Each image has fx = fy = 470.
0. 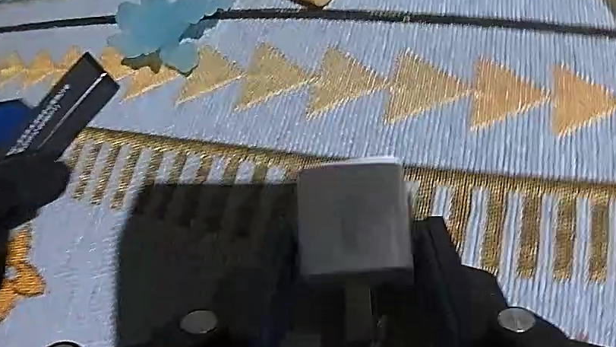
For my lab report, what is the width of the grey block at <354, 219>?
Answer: Around 26 millimetres.
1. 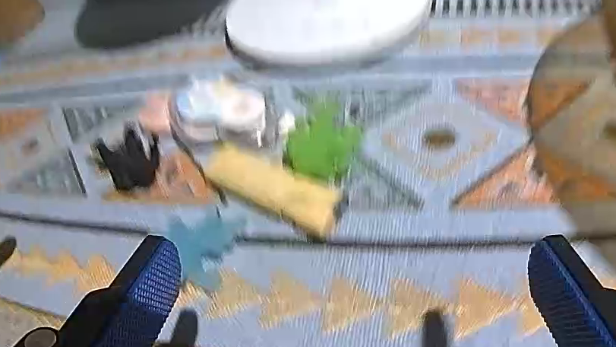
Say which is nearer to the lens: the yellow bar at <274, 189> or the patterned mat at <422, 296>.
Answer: The patterned mat.
